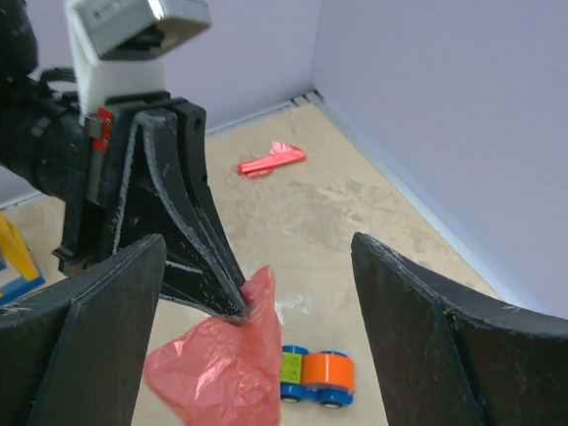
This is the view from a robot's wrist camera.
The photo places the small blue-and-orange toy car at (317, 375) at a depth of 0.423 meters.
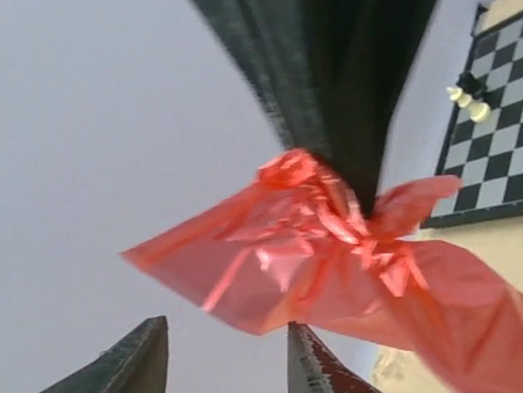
The photo places the bag at (328, 270) at a depth of 0.148 meters.
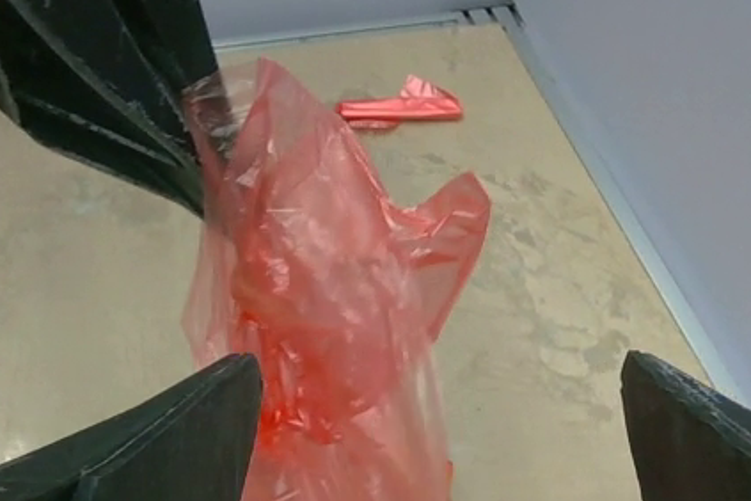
The photo places the bag at (327, 329) at a depth of 0.187 meters.
